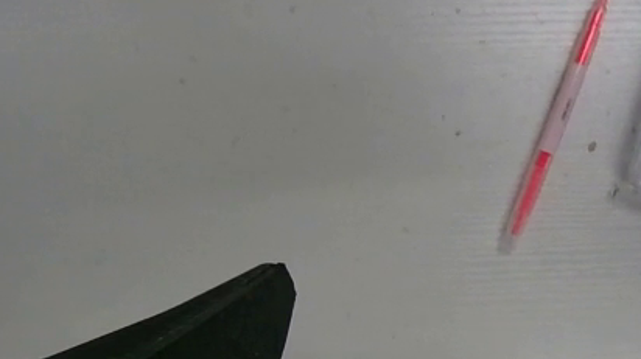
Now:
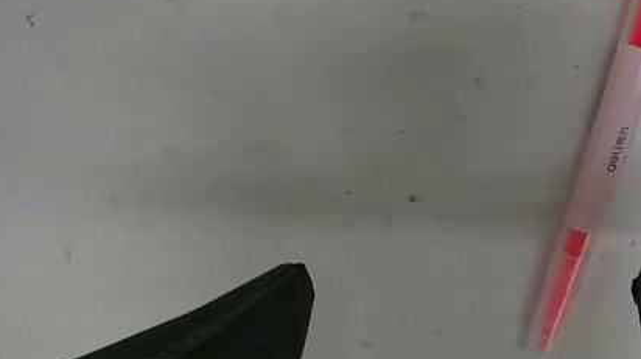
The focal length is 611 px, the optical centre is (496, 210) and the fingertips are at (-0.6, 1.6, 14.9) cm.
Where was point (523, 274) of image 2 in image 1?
[508, 187]
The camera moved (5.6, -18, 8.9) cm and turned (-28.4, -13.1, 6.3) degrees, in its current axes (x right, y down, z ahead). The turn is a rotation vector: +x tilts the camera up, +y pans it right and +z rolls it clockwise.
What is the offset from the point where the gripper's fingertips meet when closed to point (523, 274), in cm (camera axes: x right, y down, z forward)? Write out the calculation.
Same point in image 1: (508, 187)
Lens distortion: small
Without the rotation = (508, 187) rotated by (28.4, 13.1, -6.3) degrees = (645, -169)
Parallax in y = -169 - 274 = -443 px
Pixels from centre = -169 - 210 = -379 px
Depth = (focal length * move down - pixels from centre * move ahead) / parallax = (611 * (-18) - (-379) * 8.9) / (-443) = (-10998 - (-3373.1)) / (-443) = -7624.9 / (-443) = 17.2 cm
Right of the camera = (x - centre x) * depth / focal length = (523 - 496) * 17.2 / 611 = 0.8 cm
Down from the camera = (y - centre y) * depth / focal length = (274 - 210) * 17.2 / 611 = 1.8 cm
Offset = (right, down, depth) - fingertips = (0.8, 1.8, 17.2) - (-0.6, 1.6, 14.9) = (1.4, 0.2, 2.3) cm
Between the fingers? no
